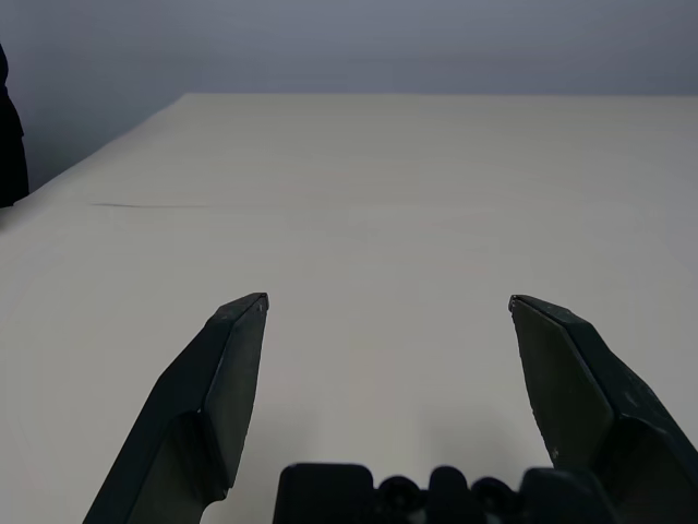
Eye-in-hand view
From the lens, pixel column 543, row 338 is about 4 inches away.
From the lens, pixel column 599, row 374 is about 3 inches away.
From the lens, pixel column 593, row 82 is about 28 inches away.
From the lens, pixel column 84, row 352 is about 9 inches away.
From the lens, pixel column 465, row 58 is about 27 inches away.
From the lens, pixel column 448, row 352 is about 9 inches away.
